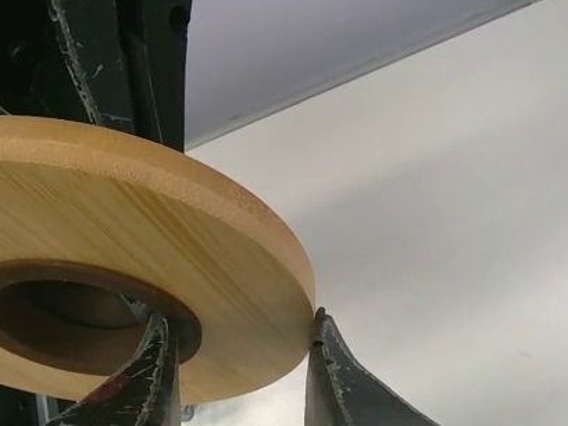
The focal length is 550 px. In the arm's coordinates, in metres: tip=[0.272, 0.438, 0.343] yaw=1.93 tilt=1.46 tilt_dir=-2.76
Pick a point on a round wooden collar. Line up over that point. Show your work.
Round wooden collar: at (13, 244)
Going straight down, the gripper lands at: (254, 326)
Offset right in the picture ≈ -0.039 m
Offset up in the picture ≈ -0.004 m
Picture right, in the arm's axes = (cos(yaw), sin(yaw)) = (cos(1.93), sin(1.93)) = (-0.352, 0.936)
Picture up, in the arm's axes = (-sin(yaw), cos(yaw)) = (-0.936, -0.352)
Move = offset right × picture right + offset up × picture up = -0.039 × (-0.352, 0.936) + (-0.004) × (-0.936, -0.352) = (0.017, -0.035) m
New position = tip + move = (0.272, 0.438) + (0.017, -0.035) = (0.289, 0.403) m
Distance to move = √(0.017² + (-0.035)²) = 0.039 m
Lined up to begin with (within 0.02 m)? 0.039 ≥ 0.02, so no
